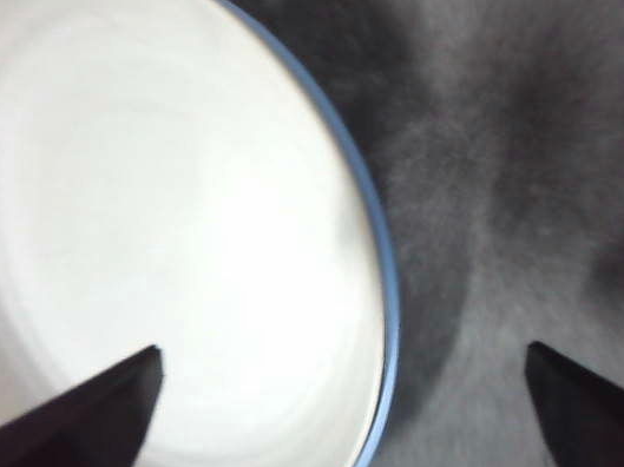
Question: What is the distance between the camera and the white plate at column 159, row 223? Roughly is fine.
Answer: 20 cm.

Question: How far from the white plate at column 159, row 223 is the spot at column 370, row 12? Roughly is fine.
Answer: 10 cm.

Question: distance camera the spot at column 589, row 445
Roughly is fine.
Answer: 9 cm.

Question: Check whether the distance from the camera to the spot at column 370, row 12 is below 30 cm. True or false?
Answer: True.

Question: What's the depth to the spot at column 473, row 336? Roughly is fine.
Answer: 15 cm.

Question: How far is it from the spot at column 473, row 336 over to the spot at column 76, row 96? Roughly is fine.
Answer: 16 cm.

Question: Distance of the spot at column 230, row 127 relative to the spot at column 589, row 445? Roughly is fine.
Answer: 13 cm.

